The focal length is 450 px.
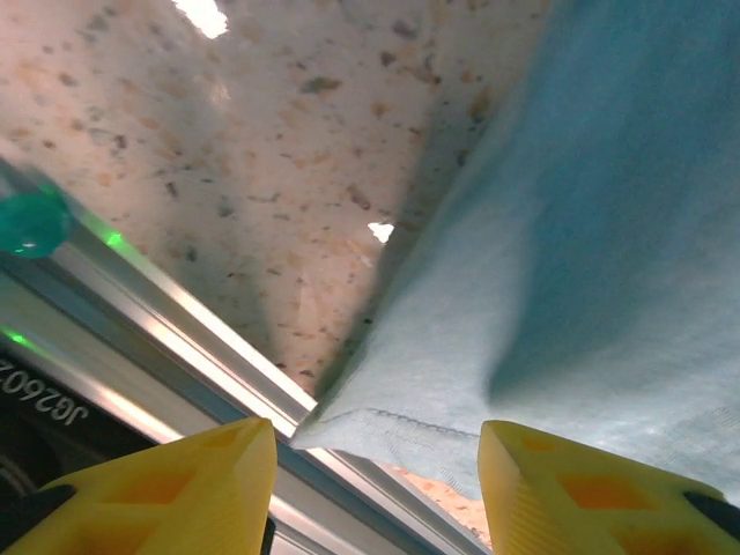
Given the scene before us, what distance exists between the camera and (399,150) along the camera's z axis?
0.066 meters

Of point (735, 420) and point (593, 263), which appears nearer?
point (593, 263)

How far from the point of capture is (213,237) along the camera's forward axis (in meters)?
0.079

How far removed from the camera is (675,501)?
60 millimetres

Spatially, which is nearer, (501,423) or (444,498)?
(501,423)

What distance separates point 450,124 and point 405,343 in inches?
1.73

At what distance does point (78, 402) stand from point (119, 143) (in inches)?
3.18

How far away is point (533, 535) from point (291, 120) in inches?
2.72

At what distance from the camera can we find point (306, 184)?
0.233 ft

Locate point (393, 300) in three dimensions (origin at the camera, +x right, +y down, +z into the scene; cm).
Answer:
(0.4, 0.4, 8.4)

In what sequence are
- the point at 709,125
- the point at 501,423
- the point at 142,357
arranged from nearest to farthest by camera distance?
the point at 709,125
the point at 501,423
the point at 142,357

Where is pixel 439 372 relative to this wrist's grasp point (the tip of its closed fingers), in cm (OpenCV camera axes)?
(1.3, -1.4, 0.1)

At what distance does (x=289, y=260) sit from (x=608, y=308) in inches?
2.29

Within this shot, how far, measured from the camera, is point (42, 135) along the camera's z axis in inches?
2.74

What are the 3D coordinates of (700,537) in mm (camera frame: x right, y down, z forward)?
(40, 32, 54)

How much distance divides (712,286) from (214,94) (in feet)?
0.279

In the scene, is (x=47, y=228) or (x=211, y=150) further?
(x=47, y=228)

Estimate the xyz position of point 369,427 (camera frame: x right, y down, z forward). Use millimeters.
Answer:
(0, 36, 108)

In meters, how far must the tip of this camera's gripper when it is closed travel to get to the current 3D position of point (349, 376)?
0.015

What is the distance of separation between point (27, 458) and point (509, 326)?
116mm

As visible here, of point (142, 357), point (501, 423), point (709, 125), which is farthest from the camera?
point (142, 357)

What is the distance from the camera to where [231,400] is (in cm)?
13.7

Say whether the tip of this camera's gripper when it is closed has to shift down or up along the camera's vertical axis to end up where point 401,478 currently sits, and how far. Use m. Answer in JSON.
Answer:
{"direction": "down", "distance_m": 0.025}

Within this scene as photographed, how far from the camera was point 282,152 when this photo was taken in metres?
0.068

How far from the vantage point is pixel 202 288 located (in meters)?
0.087

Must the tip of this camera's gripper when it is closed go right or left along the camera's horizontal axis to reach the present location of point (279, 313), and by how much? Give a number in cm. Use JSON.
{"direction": "left", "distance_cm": 1.9}

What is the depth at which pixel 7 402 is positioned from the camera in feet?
0.344
